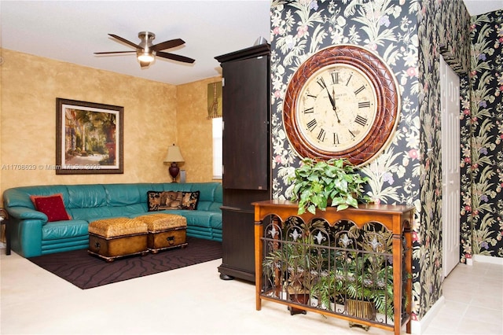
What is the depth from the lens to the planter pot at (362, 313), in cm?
239.8
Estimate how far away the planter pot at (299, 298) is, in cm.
269.9
